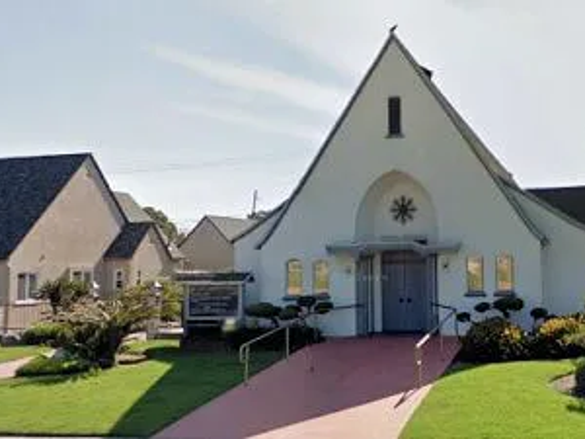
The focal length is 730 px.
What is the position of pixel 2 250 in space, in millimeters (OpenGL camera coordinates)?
(-10824, -1194, -30213)

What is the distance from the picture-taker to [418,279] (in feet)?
72.5

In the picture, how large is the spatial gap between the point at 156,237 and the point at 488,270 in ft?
70.9

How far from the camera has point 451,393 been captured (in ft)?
41.9

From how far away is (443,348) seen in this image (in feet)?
60.8

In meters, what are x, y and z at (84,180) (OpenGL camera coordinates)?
(-9.27, 1.78, -35.54)

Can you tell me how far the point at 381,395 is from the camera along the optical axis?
13.5 meters

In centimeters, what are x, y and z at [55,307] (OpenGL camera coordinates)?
(-890, -337, -3006)

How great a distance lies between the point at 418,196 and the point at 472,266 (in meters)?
2.79

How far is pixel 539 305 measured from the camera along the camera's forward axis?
19959 millimetres

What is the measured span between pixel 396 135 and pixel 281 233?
459cm

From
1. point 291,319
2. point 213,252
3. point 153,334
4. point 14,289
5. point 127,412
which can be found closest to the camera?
point 127,412

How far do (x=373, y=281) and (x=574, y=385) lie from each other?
9.93 metres

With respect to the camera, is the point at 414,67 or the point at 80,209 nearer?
the point at 414,67

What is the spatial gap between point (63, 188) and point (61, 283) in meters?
4.72

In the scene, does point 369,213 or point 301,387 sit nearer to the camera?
point 301,387

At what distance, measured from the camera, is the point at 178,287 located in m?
26.1

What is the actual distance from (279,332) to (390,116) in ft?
23.4

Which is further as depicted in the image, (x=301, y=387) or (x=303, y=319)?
(x=303, y=319)

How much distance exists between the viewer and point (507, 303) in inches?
766

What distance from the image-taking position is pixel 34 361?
715 inches

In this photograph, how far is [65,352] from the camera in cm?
1879

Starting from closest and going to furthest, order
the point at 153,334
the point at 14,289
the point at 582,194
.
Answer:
1. the point at 153,334
2. the point at 14,289
3. the point at 582,194
